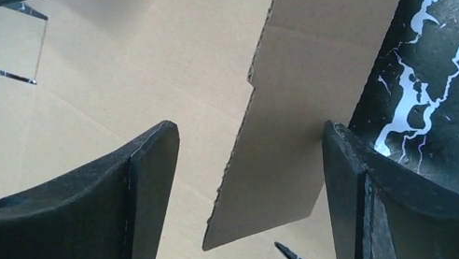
1. fingertips—the cardboard at (145, 54) distance?
16.7 centimeters
